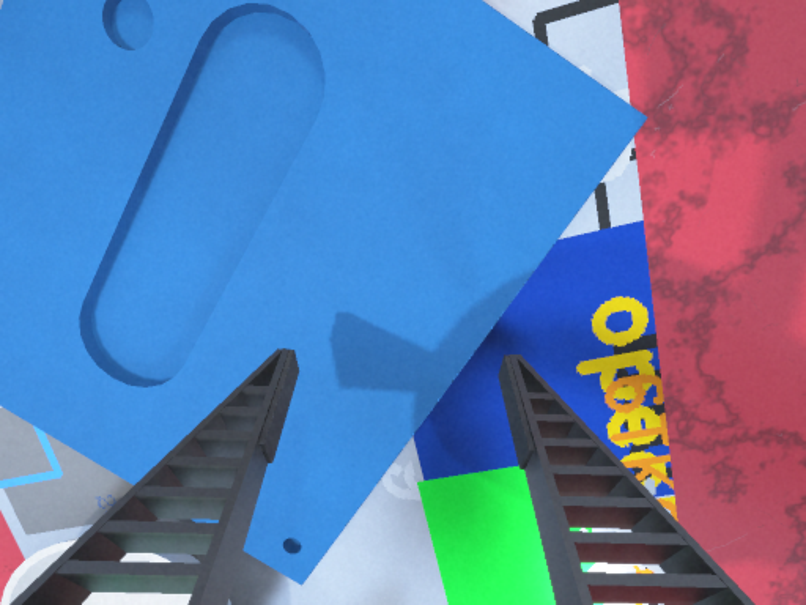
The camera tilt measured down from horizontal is 78°.
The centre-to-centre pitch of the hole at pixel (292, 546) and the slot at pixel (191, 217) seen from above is 0.126 metres.
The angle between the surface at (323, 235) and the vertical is 90°.
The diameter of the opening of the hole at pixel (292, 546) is 0.007 metres.
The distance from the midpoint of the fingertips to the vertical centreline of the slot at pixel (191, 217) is 0.080 metres.
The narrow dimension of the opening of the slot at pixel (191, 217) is 0.040 metres.
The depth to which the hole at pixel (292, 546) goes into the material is 0.004 metres.
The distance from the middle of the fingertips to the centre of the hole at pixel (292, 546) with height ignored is 0.093 metres.
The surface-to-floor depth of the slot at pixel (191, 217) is 0.005 metres.
